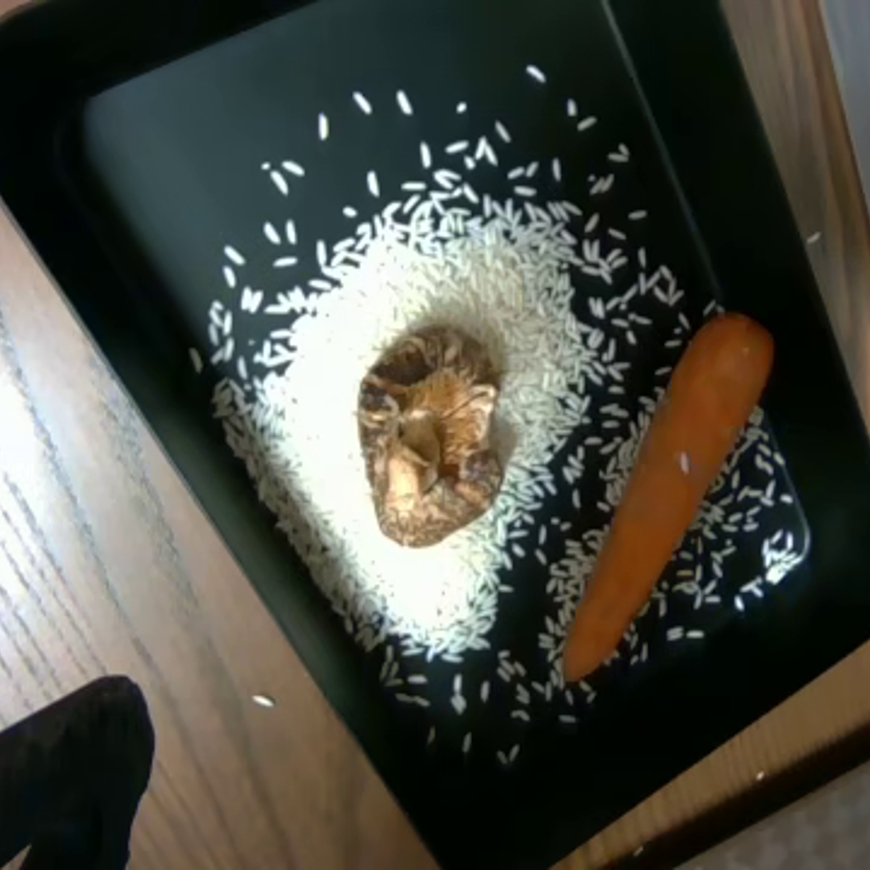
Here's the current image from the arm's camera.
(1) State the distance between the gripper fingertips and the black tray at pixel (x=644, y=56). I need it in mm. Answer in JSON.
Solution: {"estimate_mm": 219}
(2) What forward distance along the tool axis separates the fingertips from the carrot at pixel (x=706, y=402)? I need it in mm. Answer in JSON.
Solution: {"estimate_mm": 161}
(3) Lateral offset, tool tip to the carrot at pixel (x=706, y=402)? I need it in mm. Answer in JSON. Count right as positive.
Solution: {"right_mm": 60}
